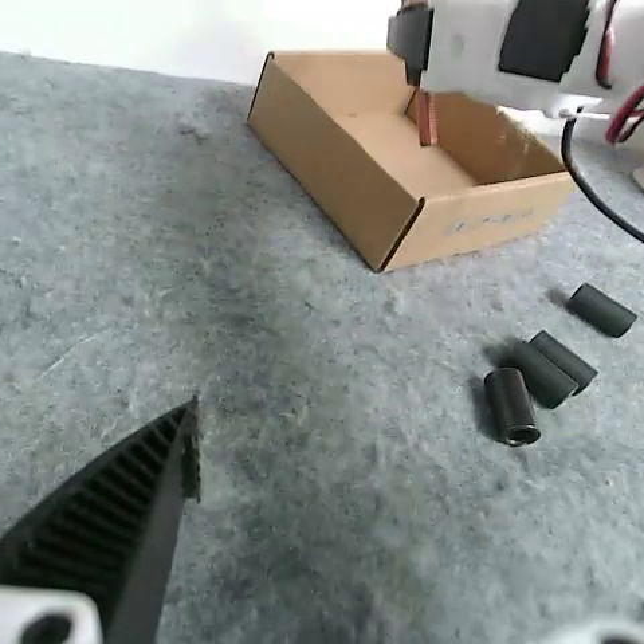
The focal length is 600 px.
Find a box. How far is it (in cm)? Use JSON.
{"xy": [397, 201], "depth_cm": 32.2}
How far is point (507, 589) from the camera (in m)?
0.23
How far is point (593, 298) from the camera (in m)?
0.36
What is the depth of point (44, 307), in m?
0.27
